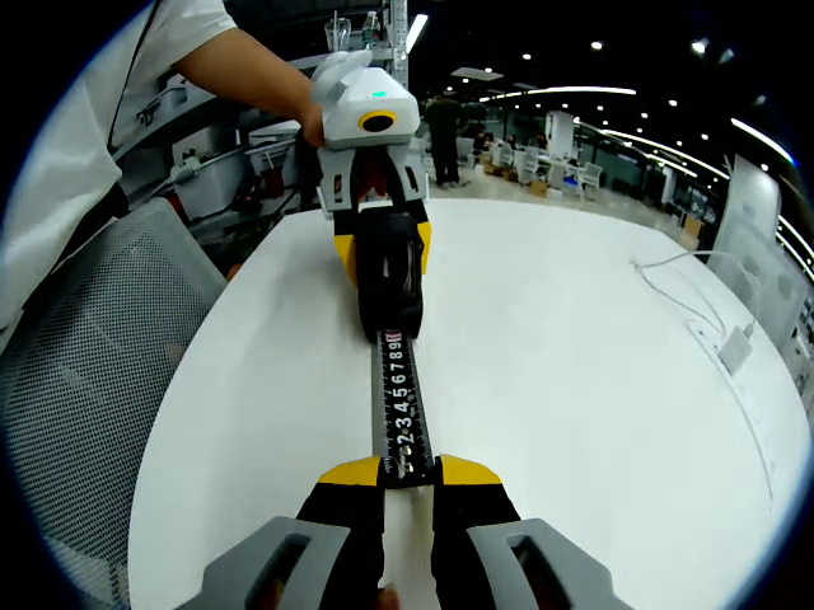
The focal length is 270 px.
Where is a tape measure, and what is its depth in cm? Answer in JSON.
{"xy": [405, 447], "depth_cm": 12.0}
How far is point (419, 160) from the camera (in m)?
0.222
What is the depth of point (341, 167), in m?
0.205
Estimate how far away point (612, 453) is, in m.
0.116
